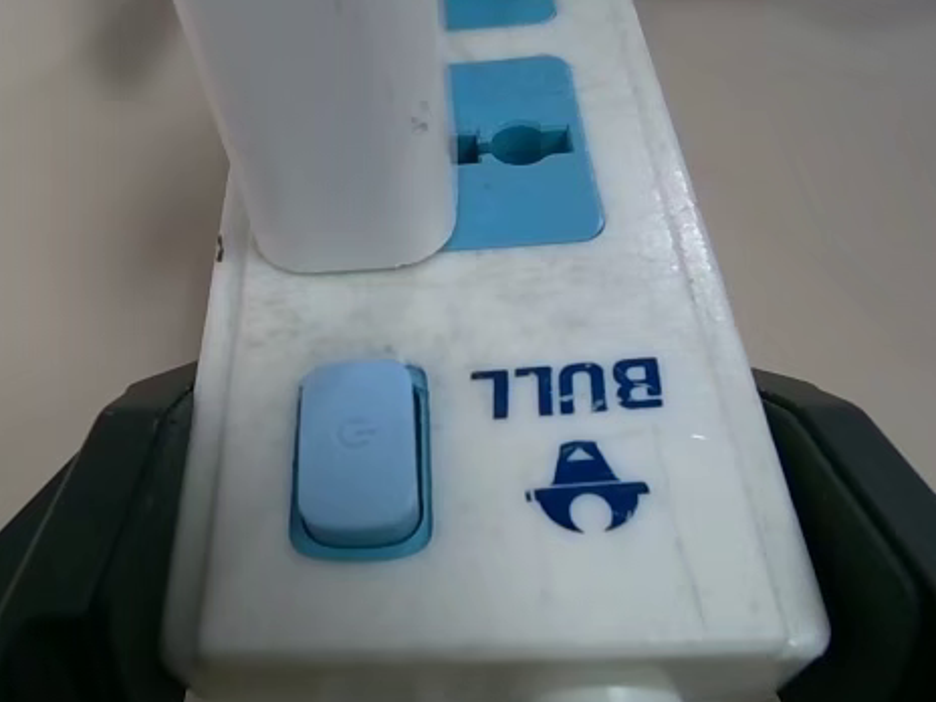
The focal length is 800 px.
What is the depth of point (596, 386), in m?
0.079
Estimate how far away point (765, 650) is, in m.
0.064
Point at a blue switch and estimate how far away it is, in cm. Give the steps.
Position in the image: (364, 408)
Endpoints: (361, 362), (361, 559)
Size in the image = 559 - 362 = 197 px
Physical size ≈ 1.9 cm
Depth = focal length * physical size / size in the image = 800 * 1.9 / 197 = 7.7 cm
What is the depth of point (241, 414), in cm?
8.1
